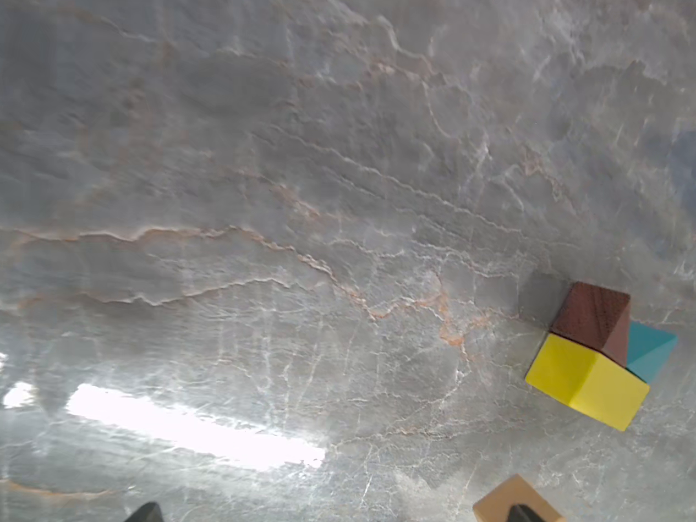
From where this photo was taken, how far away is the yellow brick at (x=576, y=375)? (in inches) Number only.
7.5
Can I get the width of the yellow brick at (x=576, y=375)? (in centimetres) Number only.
2.9
